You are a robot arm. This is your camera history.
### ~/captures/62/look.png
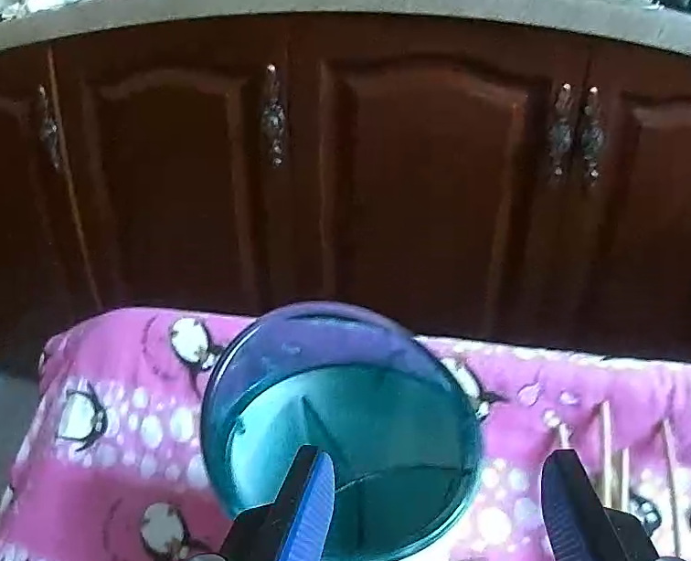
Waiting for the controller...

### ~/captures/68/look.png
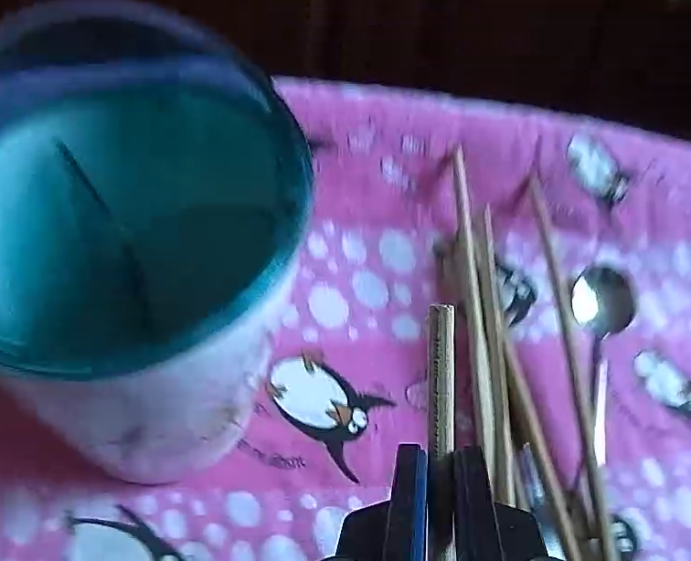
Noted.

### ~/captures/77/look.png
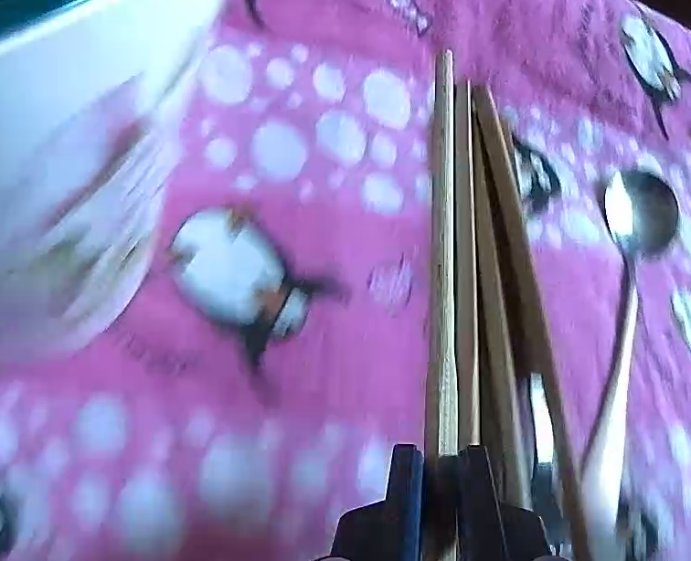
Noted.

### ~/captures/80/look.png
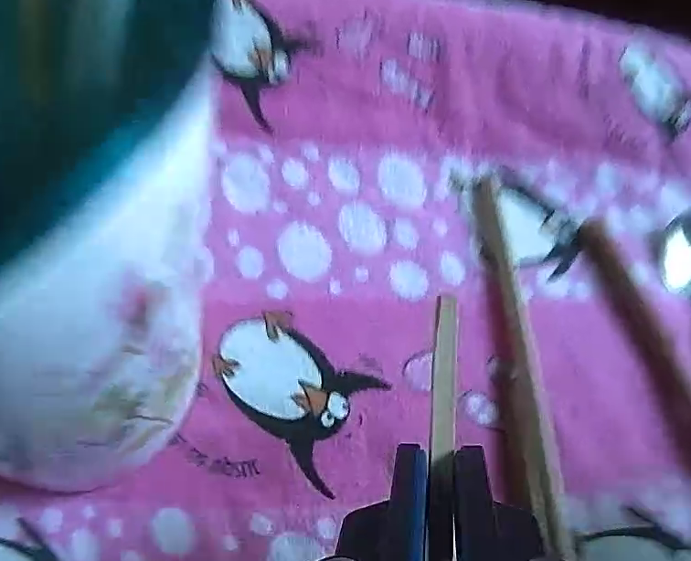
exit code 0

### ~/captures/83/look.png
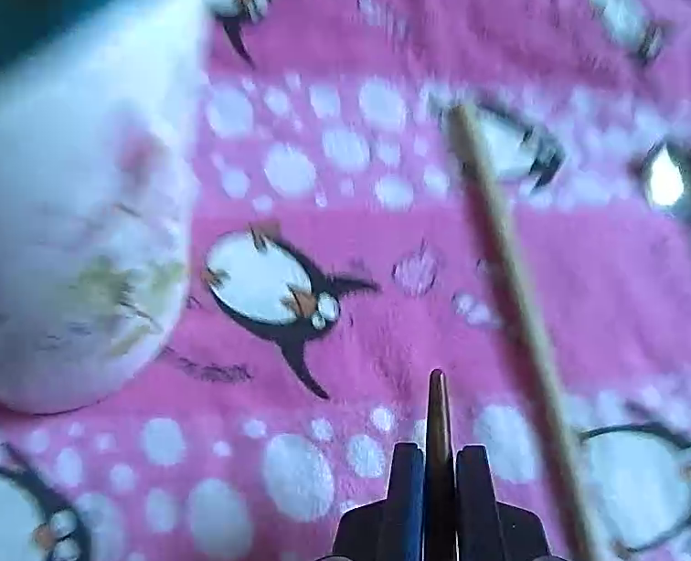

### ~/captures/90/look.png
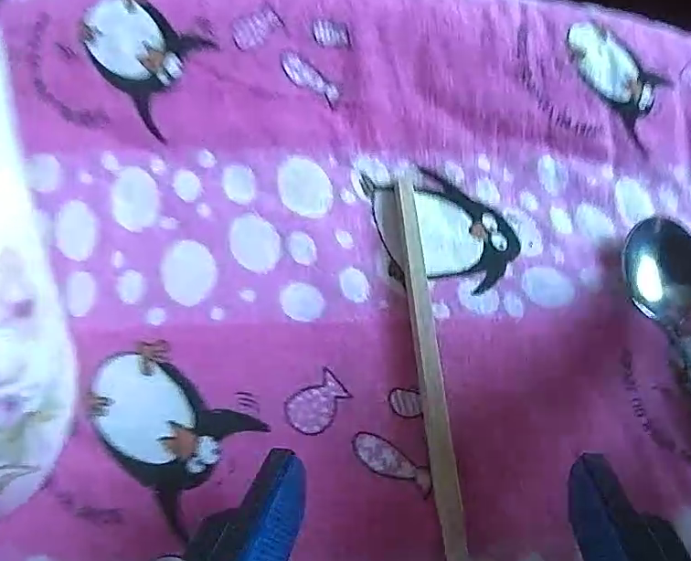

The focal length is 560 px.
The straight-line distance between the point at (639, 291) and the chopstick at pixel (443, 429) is 9.6 centimeters.
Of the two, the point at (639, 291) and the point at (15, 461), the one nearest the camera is the point at (15, 461).
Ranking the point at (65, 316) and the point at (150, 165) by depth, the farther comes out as the point at (150, 165).
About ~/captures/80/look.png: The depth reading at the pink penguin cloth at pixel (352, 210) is 21.4 centimeters.
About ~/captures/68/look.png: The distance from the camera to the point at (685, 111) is 86.4 centimeters.
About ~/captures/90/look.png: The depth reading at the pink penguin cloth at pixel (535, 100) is 20.8 centimeters.
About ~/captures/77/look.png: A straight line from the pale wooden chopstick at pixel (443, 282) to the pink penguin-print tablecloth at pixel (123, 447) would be 10.6 centimeters long.
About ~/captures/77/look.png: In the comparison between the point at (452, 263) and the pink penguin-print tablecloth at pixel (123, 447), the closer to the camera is the pink penguin-print tablecloth at pixel (123, 447).
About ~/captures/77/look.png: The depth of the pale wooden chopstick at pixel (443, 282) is 17.4 centimeters.
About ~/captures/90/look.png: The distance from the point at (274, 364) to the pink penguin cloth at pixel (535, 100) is 14.3 centimeters.
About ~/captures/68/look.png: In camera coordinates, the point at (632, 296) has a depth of 30.3 centimeters.
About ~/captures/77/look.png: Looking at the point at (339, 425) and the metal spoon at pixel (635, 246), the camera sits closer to the point at (339, 425).
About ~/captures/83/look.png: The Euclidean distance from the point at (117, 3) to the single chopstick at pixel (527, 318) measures 14.9 centimeters.
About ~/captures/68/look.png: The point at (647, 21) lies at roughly 72.3 centimeters from the camera.
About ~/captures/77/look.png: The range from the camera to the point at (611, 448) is 16.7 centimeters.
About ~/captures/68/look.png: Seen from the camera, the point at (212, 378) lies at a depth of 14.4 centimeters.
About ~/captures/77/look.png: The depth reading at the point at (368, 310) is 16.8 centimeters.
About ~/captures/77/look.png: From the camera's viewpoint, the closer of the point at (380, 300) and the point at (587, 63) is the point at (380, 300).
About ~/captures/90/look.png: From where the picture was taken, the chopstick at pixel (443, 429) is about 15.2 centimeters away.
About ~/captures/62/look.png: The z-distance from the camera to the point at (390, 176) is 79.8 centimeters.
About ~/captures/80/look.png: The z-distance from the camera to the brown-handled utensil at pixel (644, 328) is 19.5 centimeters.
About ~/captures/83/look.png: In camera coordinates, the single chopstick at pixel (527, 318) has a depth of 17.4 centimeters.
